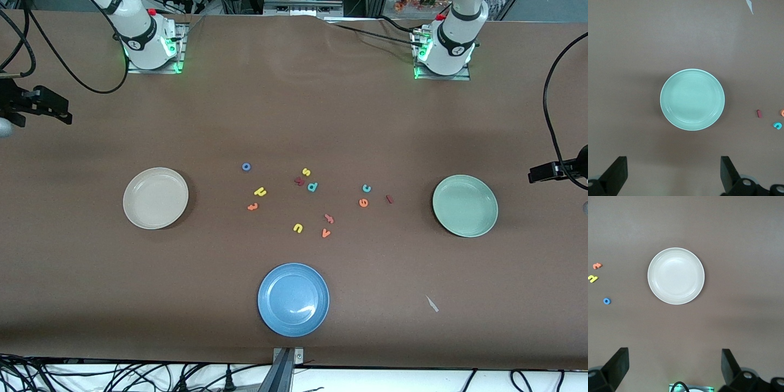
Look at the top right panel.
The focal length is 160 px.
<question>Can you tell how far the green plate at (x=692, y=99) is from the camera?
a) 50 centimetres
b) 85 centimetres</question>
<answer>a</answer>
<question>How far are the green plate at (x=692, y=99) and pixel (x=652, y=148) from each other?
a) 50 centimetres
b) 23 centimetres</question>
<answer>b</answer>
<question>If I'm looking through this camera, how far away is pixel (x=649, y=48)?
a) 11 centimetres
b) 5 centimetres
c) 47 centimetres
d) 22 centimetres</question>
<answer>c</answer>
